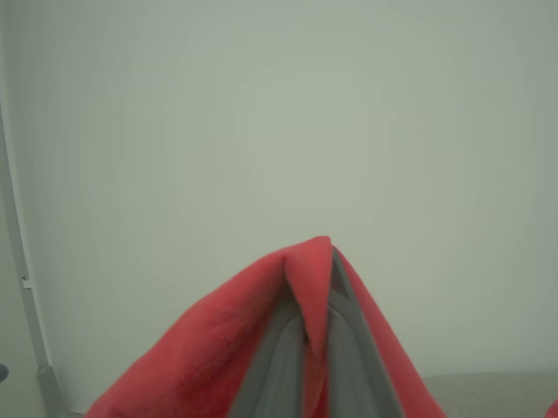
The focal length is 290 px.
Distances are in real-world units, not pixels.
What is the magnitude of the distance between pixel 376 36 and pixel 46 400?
4.247ft

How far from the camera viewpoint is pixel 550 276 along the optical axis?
0.529 meters

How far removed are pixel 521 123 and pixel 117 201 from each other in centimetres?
94.3

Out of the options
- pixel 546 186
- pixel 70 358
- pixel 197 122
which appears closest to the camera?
pixel 546 186

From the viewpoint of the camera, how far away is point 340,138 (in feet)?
2.051

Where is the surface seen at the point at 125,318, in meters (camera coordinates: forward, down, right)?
(0.805, 0.302, -0.423)

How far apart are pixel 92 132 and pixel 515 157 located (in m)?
0.986

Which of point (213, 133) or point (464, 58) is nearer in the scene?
point (464, 58)

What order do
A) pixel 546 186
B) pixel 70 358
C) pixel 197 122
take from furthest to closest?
pixel 70 358, pixel 197 122, pixel 546 186

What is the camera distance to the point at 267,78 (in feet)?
2.161

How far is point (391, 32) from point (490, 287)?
1.907 feet

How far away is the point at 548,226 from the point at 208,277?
0.781m

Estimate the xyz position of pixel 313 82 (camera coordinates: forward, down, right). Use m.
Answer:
(0.632, -0.273, 0.073)

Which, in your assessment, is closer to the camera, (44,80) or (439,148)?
(439,148)

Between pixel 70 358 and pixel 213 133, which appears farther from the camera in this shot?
pixel 70 358

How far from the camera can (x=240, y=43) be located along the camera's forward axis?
2.197 ft

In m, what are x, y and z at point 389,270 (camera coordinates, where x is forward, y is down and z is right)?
(0.623, 0.141, 0.250)

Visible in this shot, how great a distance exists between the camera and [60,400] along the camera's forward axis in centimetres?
86.6

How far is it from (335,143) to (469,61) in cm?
30.7

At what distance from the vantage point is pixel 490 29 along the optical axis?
1.708 ft

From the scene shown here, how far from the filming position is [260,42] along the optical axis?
2.157ft

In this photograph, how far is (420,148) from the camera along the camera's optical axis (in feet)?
1.908

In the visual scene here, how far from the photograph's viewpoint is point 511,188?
1.760 feet
